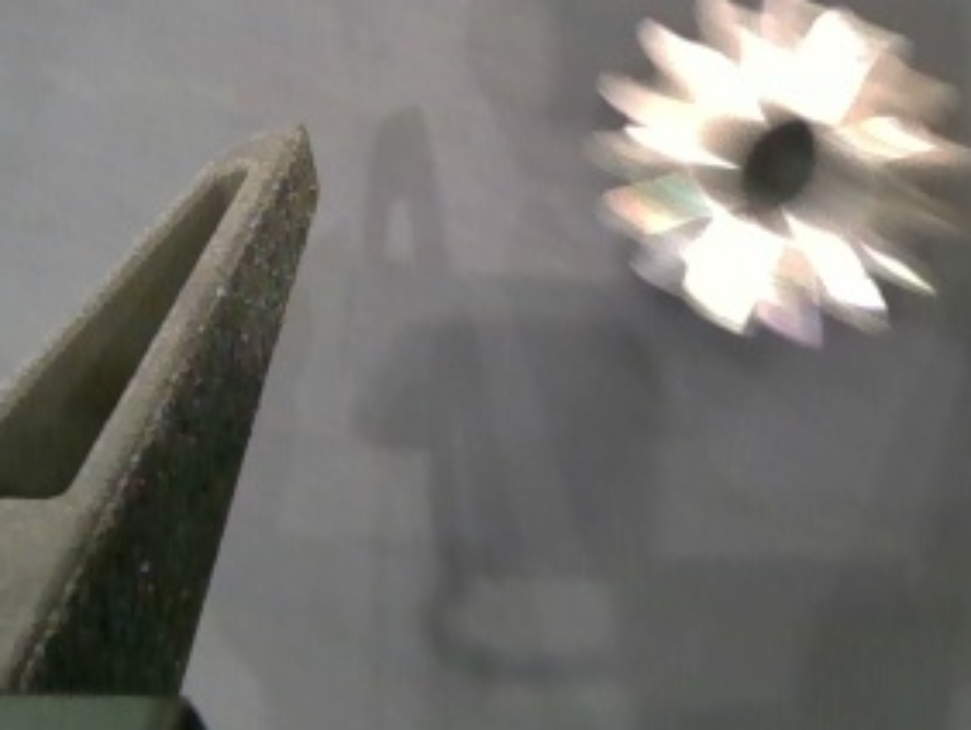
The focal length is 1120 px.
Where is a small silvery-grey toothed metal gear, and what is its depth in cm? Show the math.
Position in the image: (776, 222)
Edges: (722, 327), (822, 8)
Apparent span = √((822 − 722)² + (327 − 8)²) = 334 px
Actual span ≈ 3.9 cm
Distance = focal length × actual span / apparent span = 1120 × 3.9 / 334 = 13.1 cm
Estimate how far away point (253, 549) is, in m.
0.185
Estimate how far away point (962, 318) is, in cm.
16.2
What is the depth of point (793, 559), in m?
0.173
